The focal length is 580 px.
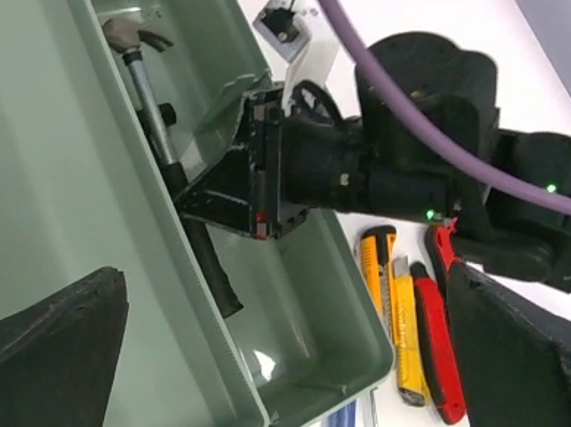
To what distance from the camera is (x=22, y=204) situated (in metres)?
0.357

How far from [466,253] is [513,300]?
0.746 feet

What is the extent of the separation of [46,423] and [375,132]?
0.817 feet

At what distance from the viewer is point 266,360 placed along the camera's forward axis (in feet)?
1.692

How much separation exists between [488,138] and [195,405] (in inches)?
9.32

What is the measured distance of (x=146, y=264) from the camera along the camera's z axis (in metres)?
0.376

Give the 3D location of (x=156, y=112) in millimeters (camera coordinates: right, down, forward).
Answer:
(-115, -90, 509)

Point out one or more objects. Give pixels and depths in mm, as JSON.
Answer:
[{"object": "held hammer", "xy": [143, 74], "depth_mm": 523}]

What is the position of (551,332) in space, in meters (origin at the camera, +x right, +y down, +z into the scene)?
(0.045, 0.020, 0.098)

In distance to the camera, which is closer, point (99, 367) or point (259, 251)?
point (99, 367)

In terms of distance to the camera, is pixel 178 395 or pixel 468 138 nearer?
pixel 468 138

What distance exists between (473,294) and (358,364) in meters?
0.353

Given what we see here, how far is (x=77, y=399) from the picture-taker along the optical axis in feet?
0.377

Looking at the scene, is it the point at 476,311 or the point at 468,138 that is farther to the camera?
the point at 468,138

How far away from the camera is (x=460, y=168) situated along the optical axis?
0.956 feet

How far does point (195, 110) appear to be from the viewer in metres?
0.557

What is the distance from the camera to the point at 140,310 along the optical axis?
1.201ft

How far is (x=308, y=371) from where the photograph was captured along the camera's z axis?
0.514 metres
